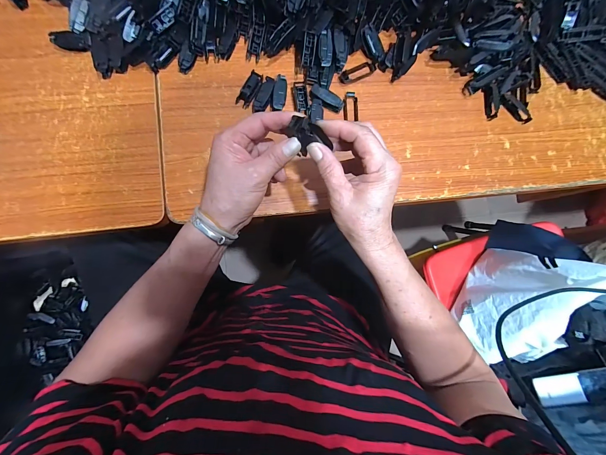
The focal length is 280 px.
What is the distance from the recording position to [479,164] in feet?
1.324

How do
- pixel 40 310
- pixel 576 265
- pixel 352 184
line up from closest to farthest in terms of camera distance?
pixel 352 184, pixel 576 265, pixel 40 310

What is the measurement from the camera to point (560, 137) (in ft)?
1.381

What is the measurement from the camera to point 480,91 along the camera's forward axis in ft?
1.365

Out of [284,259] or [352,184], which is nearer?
[352,184]

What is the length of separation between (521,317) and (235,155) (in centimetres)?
50.7

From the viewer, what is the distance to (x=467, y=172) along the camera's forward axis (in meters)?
0.401

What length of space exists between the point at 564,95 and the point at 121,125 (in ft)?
2.144

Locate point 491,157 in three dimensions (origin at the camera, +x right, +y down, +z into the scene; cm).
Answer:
(28.0, -10.4, 40.8)

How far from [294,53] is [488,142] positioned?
312mm

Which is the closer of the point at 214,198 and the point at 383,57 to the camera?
the point at 214,198

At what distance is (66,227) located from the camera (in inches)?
13.06

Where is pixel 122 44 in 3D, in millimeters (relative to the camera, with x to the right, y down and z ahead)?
(-228, -231, 347)

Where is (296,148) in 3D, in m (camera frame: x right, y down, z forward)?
(-0.006, -0.080, 0.279)

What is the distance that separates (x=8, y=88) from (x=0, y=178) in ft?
0.368

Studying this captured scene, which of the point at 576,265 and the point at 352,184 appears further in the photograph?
the point at 576,265

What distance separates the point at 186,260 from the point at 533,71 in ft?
1.817

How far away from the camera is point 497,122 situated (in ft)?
1.356

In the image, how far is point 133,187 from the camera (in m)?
0.347

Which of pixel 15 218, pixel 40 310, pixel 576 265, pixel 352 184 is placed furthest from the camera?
pixel 40 310

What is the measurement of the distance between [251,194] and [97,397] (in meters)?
0.225

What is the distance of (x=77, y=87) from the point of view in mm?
349

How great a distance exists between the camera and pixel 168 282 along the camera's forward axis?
26.8 centimetres
